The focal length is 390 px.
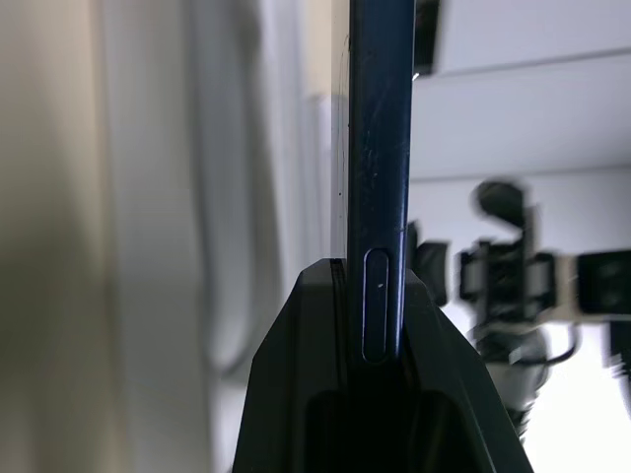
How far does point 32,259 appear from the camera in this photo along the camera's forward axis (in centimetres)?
7.9

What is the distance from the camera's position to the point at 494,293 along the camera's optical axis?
247 millimetres

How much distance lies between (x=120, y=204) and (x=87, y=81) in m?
0.030

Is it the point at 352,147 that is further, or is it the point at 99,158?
the point at 99,158

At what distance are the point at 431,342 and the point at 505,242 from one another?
0.710 ft

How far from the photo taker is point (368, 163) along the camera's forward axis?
6.0 centimetres

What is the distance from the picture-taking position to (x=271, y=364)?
63 millimetres

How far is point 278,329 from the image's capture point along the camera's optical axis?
0.070m

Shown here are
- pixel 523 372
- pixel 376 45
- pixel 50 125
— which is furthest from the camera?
pixel 523 372

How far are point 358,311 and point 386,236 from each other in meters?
0.013

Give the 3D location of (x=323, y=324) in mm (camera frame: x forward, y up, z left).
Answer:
(68, -15, -1)

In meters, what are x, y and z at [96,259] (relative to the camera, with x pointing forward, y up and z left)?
(0.093, -0.005, 0.053)

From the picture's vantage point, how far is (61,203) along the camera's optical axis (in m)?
0.085

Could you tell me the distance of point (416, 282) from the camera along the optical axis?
7.9 centimetres

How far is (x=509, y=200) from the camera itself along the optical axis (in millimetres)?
234

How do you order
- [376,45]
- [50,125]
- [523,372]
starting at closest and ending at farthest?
[376,45] → [50,125] → [523,372]

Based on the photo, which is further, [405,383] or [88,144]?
[88,144]

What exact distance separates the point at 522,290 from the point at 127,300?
23.0cm

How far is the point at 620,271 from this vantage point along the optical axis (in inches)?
8.98

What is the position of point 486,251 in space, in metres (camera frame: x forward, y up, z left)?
(0.253, -0.009, -0.112)

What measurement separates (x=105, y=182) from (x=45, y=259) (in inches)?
0.94
